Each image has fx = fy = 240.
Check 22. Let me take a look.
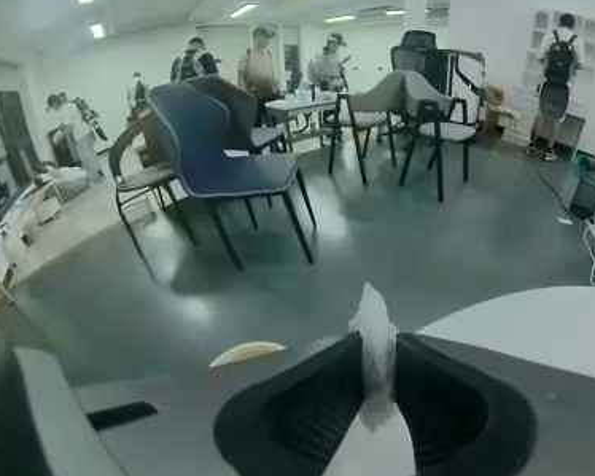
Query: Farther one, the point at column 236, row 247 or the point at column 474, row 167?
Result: the point at column 474, row 167
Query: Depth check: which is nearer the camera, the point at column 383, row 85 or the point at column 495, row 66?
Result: the point at column 383, row 85
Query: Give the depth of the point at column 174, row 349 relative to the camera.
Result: 1.0 metres
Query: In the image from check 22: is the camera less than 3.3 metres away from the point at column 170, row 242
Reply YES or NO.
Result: YES
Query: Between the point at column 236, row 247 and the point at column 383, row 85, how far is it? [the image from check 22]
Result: 1.4 metres
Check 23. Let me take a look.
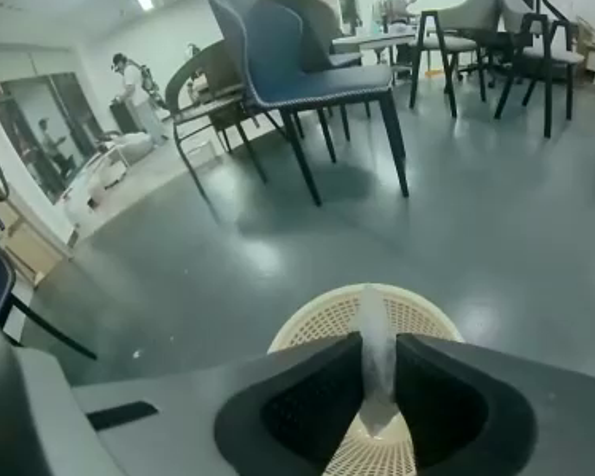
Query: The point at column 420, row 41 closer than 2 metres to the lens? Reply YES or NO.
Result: YES
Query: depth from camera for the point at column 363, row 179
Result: 1.0 metres
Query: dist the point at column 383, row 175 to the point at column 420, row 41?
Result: 1.0 metres
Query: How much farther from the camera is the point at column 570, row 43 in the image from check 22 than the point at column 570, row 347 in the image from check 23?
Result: 0.7 metres
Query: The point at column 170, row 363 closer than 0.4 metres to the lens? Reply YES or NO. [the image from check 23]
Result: NO
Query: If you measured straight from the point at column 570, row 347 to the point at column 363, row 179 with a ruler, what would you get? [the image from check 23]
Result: 1.0 metres
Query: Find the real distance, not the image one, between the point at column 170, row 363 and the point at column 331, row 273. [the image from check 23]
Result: 0.6 metres
